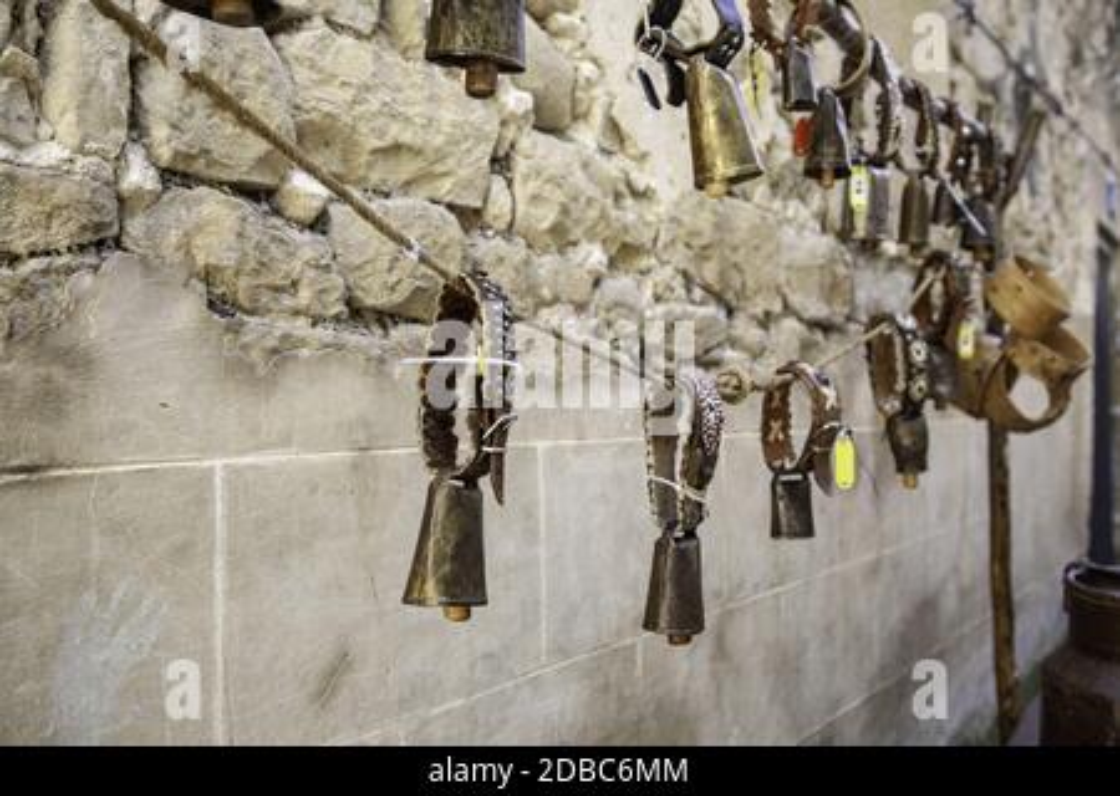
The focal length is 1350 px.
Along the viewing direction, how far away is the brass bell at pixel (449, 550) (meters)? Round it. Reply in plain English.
The depth of the brass bell at pixel (449, 550) is 1.31 meters.
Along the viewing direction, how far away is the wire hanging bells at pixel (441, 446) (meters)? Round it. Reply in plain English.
The depth of the wire hanging bells at pixel (441, 446) is 1.35 meters.
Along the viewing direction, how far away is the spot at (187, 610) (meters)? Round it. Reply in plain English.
The depth of the spot at (187, 610) is 1.43 meters.
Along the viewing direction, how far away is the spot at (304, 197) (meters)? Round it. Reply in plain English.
The depth of the spot at (304, 197) is 1.53 meters.
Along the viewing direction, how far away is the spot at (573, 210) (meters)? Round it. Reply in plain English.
The depth of the spot at (573, 210) is 1.87 meters.
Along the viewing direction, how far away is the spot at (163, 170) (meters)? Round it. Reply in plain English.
The depth of the spot at (163, 170) is 1.41 meters.
